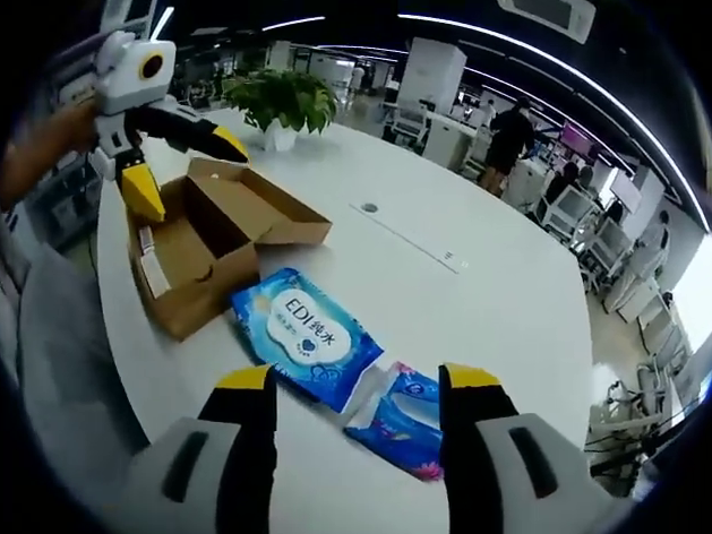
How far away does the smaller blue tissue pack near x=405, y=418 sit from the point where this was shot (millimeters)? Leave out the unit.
191
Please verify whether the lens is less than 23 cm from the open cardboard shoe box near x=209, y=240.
No
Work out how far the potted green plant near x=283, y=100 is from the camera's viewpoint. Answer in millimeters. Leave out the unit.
561
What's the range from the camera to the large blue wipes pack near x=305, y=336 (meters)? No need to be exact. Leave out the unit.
0.26
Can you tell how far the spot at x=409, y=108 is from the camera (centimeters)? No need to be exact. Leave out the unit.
267
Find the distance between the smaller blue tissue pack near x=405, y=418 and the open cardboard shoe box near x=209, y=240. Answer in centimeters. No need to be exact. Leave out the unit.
41
